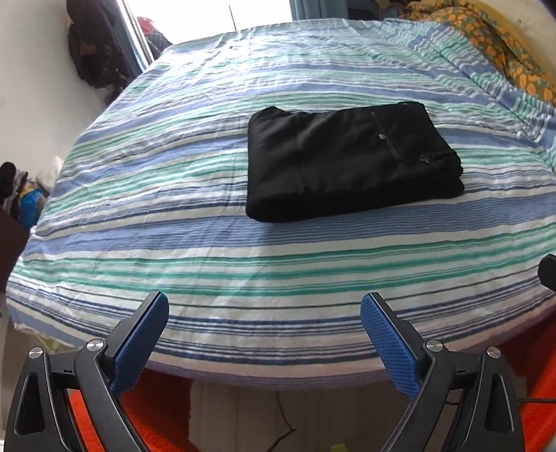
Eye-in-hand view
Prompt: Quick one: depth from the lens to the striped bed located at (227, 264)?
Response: I'd say 305 mm.

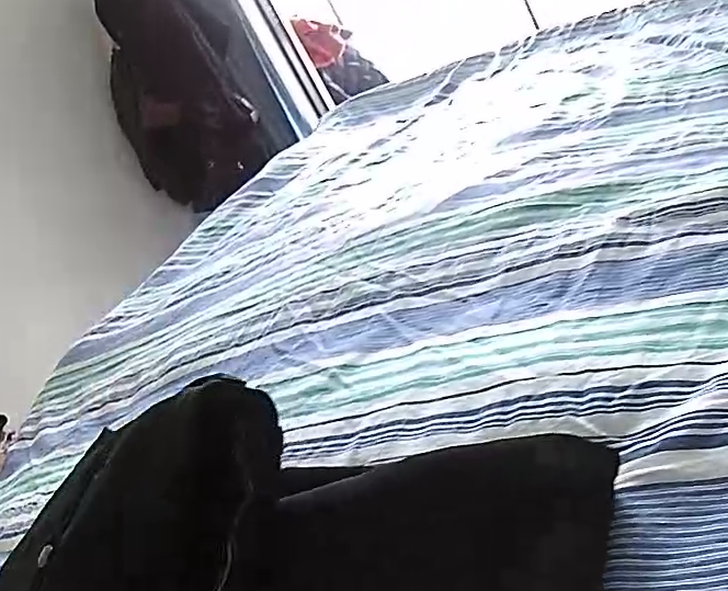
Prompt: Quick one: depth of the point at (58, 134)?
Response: I'd say 2535 mm.

